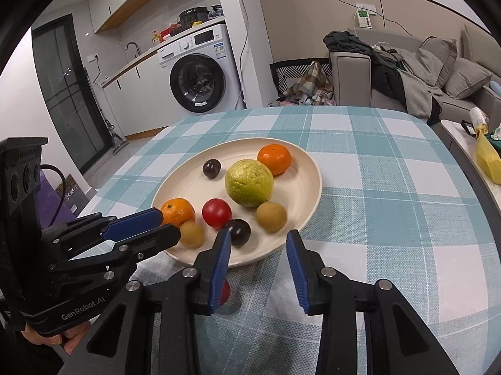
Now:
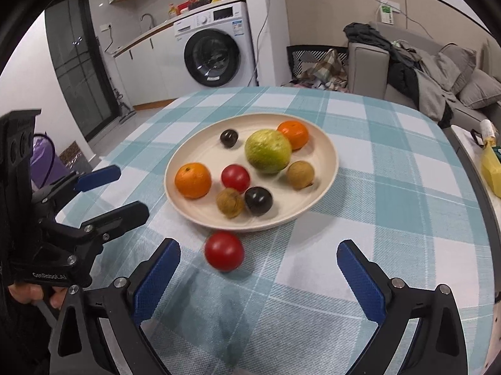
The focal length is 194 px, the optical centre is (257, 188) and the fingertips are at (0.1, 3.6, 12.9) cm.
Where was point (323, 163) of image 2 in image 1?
[307, 185]
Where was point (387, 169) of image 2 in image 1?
[377, 181]
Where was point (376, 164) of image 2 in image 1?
[364, 178]
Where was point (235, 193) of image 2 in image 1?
[216, 228]
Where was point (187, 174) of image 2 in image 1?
[169, 211]
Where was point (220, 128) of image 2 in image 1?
[204, 158]
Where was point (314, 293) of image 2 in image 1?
[304, 324]
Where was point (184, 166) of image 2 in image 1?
[167, 203]
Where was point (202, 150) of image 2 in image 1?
[186, 183]
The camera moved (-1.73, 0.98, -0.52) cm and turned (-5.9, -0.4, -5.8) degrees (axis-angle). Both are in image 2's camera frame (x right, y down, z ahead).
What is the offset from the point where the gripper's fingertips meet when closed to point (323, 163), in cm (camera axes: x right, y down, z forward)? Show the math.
Same point in image 1: (307, 185)
Lens distortion: too large to triangulate
Estimated depth: about 20.7 cm
Right of the camera: about 7.3 cm
Down from the camera: about -2.9 cm
Offset = (right, down, depth) - fingertips = (7.3, -2.9, 20.7) - (0.1, 3.6, 12.9) = (7.2, -6.5, 7.8) cm
Would closing now pinch that exact spot? no
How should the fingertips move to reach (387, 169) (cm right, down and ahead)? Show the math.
Same point in image 1: (377, 181)
Lens distortion: too large to triangulate
Estimated depth: about 20.0 cm
Right of the camera: about 16.1 cm
Down from the camera: about -2.4 cm
Offset = (right, down, depth) - fingertips = (16.1, -2.4, 20.0) - (0.1, 3.6, 12.9) = (16.0, -6.0, 7.1) cm
Would closing now pinch that exact spot? no
